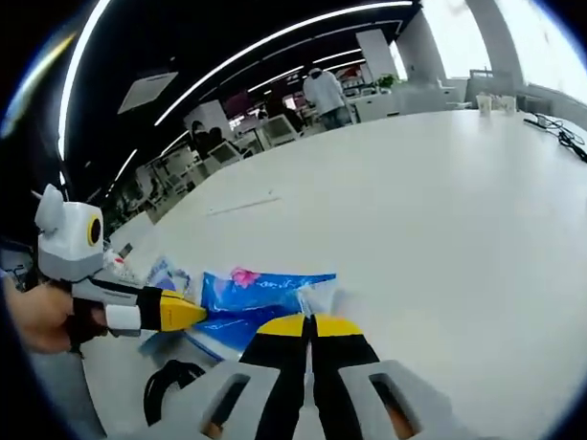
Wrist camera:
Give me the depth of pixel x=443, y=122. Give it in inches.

18.1 inches

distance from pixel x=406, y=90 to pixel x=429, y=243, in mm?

1736 millimeters

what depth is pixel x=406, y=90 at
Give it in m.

1.234 meters

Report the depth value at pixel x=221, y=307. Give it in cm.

16.1 centimeters

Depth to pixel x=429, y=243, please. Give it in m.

0.167 meters

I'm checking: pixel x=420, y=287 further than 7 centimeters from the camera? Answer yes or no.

Yes

